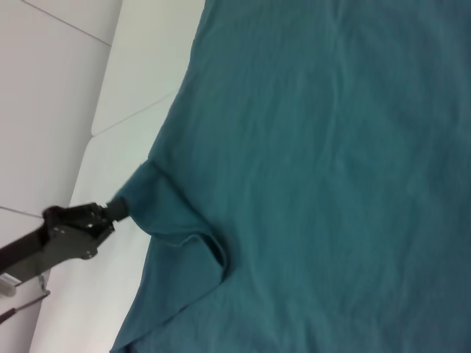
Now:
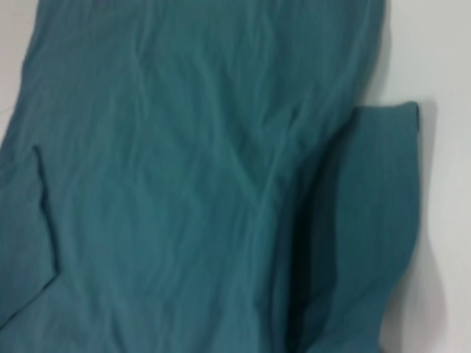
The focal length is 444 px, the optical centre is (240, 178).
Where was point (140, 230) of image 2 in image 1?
[343, 231]
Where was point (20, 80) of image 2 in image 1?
[190, 60]
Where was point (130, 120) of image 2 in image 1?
[325, 98]
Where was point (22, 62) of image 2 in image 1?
[193, 41]
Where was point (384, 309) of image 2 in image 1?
out of view
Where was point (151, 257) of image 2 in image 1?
[361, 267]
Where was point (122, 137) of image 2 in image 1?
[314, 117]
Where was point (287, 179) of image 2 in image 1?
out of view
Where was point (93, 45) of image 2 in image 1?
[274, 15]
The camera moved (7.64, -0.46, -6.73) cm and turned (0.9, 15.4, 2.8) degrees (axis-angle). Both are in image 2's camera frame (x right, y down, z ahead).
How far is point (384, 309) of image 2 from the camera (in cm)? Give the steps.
Match in image 1: out of view, so can't triangulate
Depth ~ 25.6 cm
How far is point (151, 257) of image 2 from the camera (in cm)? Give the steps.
Match in image 1: (361, 267)
Lens distortion: small
Without the rotation = (361, 267) rotated by (-0.9, -15.4, -2.8) degrees = (243, 268)
Shift in x = 243 - 151 = 92 px
Pixels from centre = 243 - 240 = 3 px
Depth = (focal length * move right - pixels from centre * move ahead) / shift = (444 * 7.64 - 3 * (-6.73)) / 92 = (3392.16 - (-20.19)) / 92 = 3412.35 / 92 = 37.1 cm
